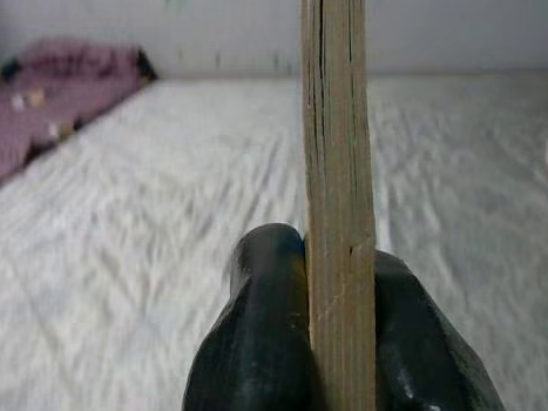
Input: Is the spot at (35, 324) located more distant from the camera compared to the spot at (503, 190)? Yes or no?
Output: No
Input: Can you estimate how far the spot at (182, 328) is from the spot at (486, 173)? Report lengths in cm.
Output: They're about 58.6 cm apart.
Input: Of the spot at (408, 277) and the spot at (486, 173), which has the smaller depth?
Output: Looks like the spot at (408, 277).
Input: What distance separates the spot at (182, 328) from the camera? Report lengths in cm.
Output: I'd estimate 51.7 cm.
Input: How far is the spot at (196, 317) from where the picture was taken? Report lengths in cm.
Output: Maybe 53.1 cm.
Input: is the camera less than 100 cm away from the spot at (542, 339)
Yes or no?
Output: Yes
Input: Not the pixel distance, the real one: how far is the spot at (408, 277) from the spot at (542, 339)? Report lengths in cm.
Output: roughly 48.1 cm
